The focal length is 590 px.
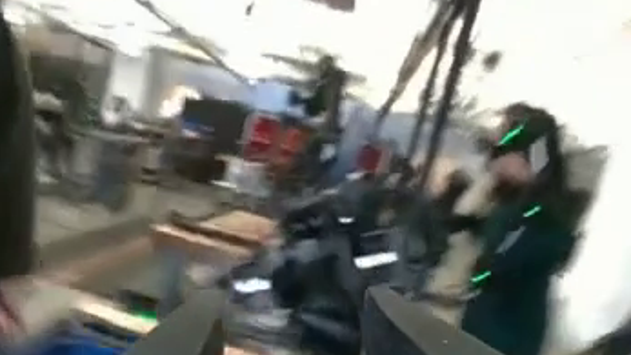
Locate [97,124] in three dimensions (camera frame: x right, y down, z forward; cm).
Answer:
(-184.5, -44.6, 482.5)

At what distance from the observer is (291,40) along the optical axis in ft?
15.668

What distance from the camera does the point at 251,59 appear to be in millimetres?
4783

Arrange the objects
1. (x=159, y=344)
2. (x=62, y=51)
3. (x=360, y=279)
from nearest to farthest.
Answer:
(x=159, y=344) < (x=360, y=279) < (x=62, y=51)

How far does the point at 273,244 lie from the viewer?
2.133ft

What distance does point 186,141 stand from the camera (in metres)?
4.885

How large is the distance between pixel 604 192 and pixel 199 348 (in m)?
3.128

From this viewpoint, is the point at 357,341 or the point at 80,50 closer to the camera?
the point at 357,341

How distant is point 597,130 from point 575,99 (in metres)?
0.240

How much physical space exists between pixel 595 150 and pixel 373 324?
127.04 inches

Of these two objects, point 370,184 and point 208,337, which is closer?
point 208,337

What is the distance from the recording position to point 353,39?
4.731 metres

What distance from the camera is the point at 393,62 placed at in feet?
15.492

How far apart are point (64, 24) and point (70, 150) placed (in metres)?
1.017

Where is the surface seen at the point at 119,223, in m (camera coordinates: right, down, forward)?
(-1.629, 0.375, 4.712)

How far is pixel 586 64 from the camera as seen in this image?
3.192 meters

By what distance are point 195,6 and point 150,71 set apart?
656 mm

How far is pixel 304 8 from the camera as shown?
474.7 cm

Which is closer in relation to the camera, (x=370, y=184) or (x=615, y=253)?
(x=370, y=184)

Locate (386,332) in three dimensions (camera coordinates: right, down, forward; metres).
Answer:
(0.011, 0.024, 0.093)

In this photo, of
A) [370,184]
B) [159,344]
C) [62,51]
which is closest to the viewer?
[159,344]

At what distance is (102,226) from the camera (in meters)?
4.509

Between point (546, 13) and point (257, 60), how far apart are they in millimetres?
2190
